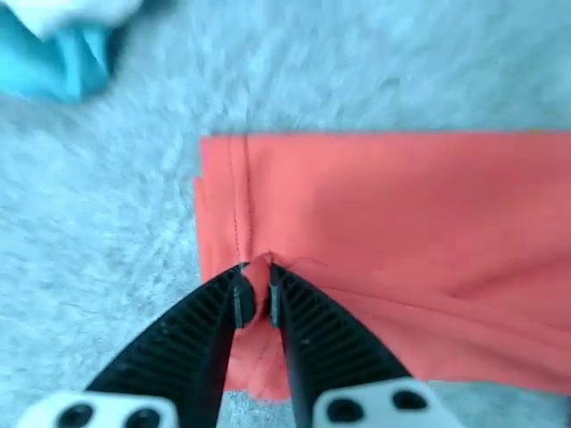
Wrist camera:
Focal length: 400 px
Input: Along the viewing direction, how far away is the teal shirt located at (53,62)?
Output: about 14.1cm
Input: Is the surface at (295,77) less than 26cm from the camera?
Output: yes
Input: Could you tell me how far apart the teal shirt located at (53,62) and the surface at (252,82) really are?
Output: about 7.0cm
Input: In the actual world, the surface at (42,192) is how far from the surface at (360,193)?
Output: about 13.3cm
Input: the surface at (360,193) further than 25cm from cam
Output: no
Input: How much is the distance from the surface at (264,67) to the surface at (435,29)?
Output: about 6.8cm
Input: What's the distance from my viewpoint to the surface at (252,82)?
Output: about 16.1cm
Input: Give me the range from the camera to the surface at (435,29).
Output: about 15.8cm
